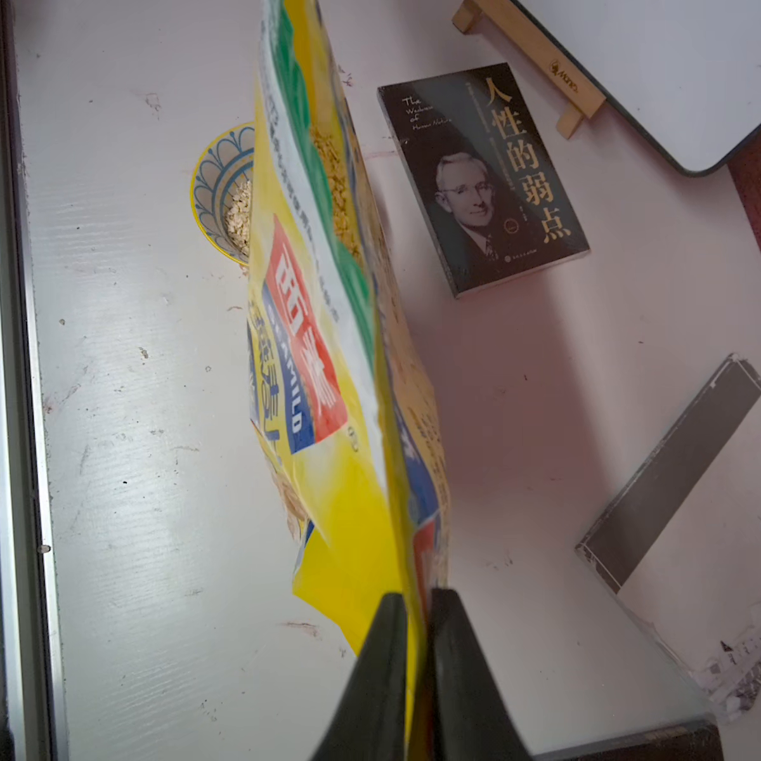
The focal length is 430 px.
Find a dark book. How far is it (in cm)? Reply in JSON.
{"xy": [487, 186], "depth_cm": 41.4}
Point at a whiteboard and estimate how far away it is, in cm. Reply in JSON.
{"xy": [698, 67], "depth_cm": 37.1}
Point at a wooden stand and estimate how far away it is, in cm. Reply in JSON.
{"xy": [584, 96], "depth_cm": 40.8}
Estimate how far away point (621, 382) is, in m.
0.412
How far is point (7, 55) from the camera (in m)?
0.373
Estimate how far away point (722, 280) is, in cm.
46.0
